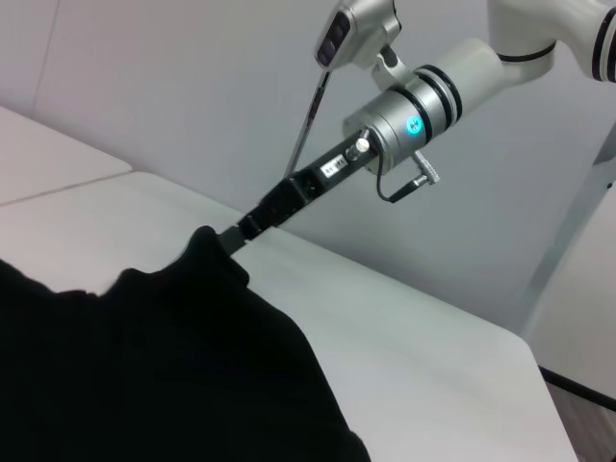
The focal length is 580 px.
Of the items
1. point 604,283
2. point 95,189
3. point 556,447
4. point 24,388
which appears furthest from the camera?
point 604,283

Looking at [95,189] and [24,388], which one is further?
[95,189]

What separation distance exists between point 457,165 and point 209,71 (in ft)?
1.149

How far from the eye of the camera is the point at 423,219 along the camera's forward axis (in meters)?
0.796

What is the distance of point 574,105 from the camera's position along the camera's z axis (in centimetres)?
72.2

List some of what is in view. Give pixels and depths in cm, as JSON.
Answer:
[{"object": "shirt", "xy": [145, 366], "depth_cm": 39.8}]

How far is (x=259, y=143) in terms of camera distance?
80.1 cm

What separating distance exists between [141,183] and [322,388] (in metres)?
0.428

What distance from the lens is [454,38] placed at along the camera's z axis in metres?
0.733

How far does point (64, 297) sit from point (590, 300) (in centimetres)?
211.4

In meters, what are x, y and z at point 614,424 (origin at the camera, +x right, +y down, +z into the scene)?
(1.154, 0.705, 2.180)

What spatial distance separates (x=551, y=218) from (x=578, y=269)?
4.977 ft

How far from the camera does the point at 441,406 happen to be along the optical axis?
517 mm

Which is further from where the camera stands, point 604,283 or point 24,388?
point 604,283

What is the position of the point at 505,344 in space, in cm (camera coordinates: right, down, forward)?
(25.1, 13.5, 72.6)

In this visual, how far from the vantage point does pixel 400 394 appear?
51.0 cm

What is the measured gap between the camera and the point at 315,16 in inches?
29.26

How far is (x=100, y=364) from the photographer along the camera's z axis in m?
0.382
